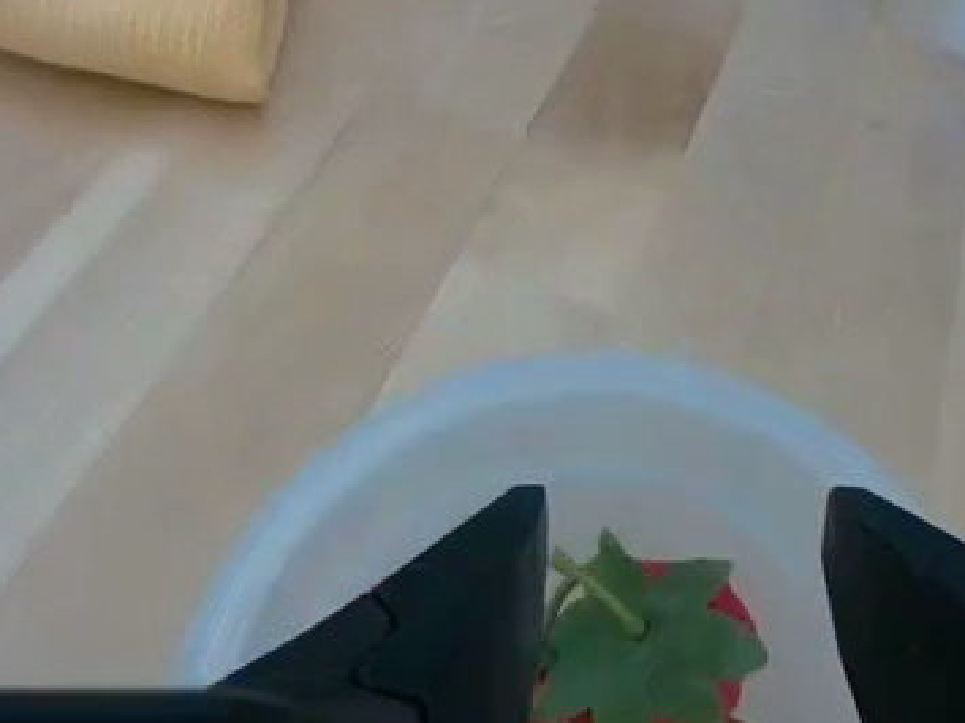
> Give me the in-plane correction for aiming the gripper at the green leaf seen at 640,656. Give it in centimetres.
Jog 0.5 centimetres to the left and 2.9 centimetres down.
